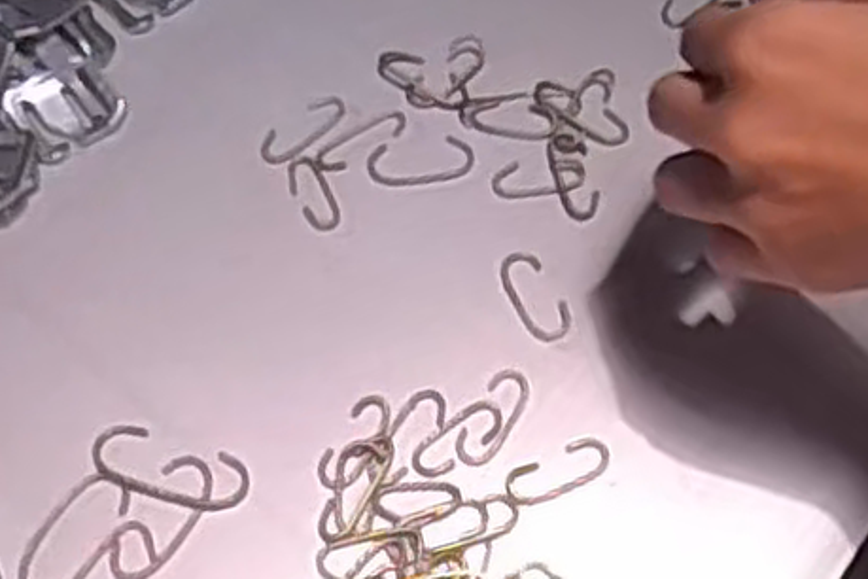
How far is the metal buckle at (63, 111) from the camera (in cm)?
45.4
